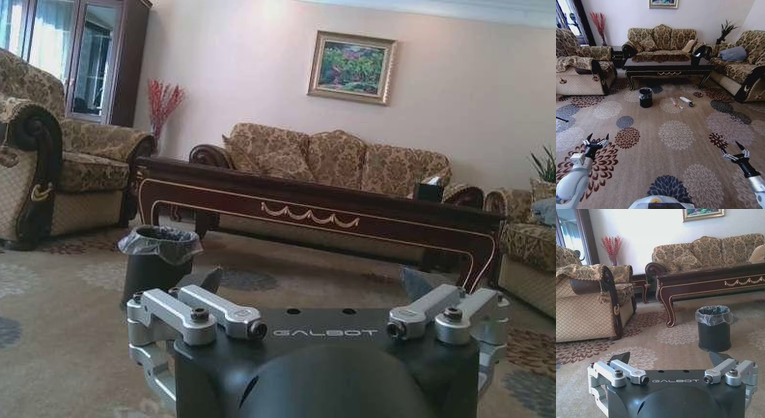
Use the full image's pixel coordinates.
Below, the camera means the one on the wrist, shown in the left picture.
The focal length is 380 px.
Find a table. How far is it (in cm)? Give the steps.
Position in the image: (318, 214)
Edge pixels: (138, 182), (497, 255)
Apparent span = sqrt((497 - 138)^2 + (255 - 182)^2) = 366 px
Real span ≈ 169.5 cm
Depth = focal length * real span / apparent span = 380 * 169.5 / 366 = 176.0 cm
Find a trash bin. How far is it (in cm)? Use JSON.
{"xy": [157, 260], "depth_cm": 121.4}
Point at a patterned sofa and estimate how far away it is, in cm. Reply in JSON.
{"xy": [328, 161], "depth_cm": 350.3}
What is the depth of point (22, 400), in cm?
75.9
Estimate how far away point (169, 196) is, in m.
1.821
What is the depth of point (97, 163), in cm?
205.5
